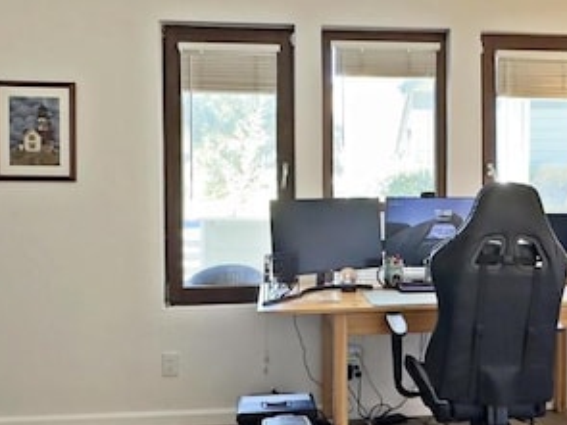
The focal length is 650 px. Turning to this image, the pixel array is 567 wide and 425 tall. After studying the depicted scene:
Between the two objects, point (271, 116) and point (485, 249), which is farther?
point (271, 116)

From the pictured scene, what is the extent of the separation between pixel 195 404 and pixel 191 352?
0.28 m

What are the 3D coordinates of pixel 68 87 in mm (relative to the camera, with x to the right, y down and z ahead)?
(-1107, -649, 3509)

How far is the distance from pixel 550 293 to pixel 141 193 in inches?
85.1

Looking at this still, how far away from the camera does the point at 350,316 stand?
9.12 feet

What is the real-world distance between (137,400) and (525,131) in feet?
8.62

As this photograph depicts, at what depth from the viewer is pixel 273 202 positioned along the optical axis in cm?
310

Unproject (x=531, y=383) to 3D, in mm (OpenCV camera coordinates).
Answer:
(914, 631, 2308)

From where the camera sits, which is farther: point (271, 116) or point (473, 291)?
point (271, 116)

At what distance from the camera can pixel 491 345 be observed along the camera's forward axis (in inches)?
89.8

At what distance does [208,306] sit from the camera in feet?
11.7

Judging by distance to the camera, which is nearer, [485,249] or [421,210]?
[485,249]

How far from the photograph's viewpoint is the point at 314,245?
3.12 m

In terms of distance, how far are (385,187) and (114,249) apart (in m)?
1.51

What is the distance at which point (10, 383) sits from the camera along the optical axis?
3524 mm

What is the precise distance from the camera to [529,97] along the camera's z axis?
3.64 metres

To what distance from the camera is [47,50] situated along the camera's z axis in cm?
351

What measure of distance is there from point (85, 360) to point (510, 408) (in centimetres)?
224

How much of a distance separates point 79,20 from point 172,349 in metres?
1.79

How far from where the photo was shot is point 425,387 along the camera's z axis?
2.39m

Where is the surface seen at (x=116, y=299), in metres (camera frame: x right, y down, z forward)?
(-0.88, 0.46, 3.54)
